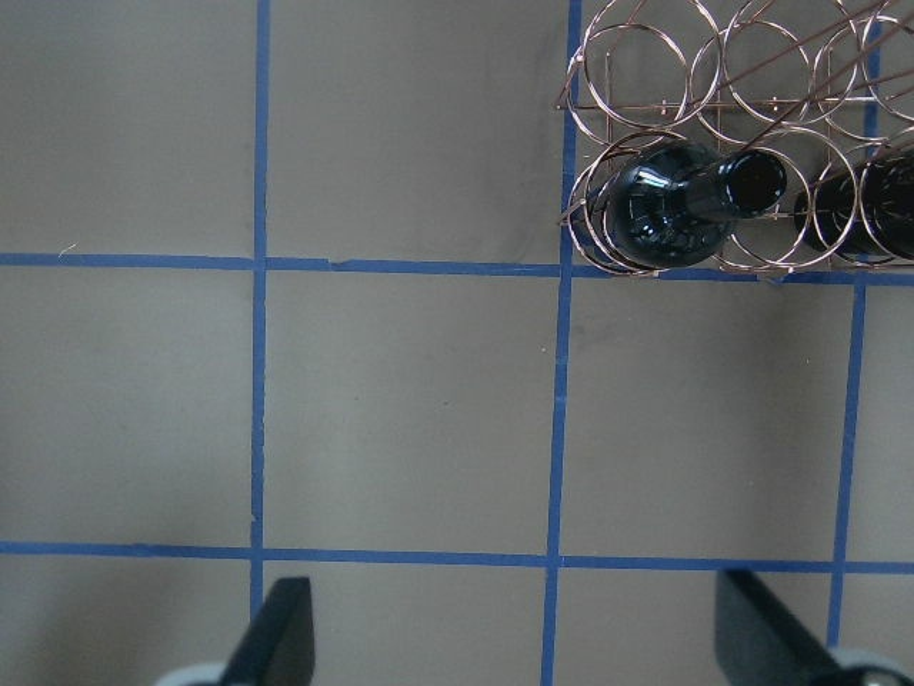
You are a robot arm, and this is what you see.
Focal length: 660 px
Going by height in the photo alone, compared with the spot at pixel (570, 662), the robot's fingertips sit higher.
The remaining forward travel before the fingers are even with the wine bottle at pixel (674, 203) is 0.19 m.
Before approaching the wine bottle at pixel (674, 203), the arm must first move 0.10 m to the right and 0.11 m up.
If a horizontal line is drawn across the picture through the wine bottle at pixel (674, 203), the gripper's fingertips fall below it.
